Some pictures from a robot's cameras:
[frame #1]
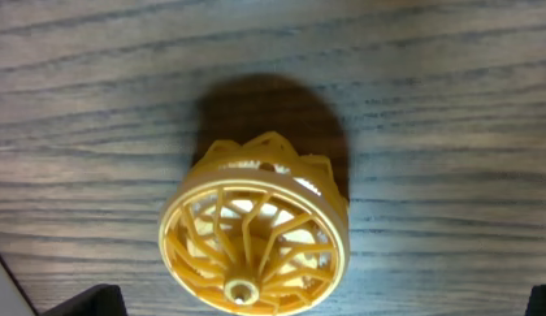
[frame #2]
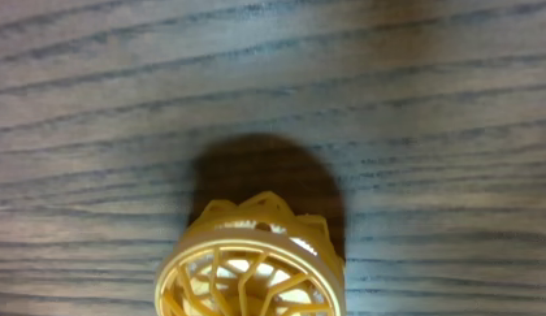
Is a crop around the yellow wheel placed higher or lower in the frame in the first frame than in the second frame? higher
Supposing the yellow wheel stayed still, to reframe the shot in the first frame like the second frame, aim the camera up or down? up
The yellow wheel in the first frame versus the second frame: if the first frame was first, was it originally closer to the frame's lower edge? no
